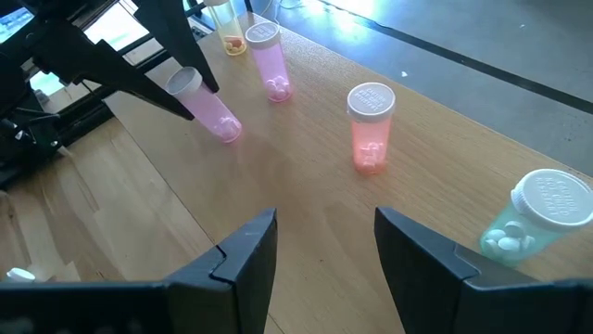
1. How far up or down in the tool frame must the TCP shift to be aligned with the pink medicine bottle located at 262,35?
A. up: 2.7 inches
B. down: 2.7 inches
A
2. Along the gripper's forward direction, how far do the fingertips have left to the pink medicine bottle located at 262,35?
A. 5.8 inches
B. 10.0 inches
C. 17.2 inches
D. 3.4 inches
A
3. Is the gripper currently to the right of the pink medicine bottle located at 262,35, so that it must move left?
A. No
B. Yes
B
